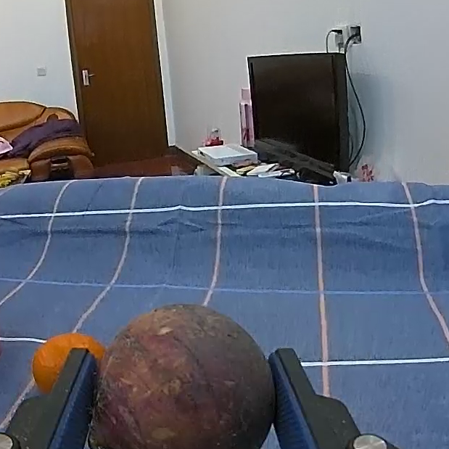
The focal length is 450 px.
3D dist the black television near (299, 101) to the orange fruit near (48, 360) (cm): 170
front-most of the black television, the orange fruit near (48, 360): orange fruit
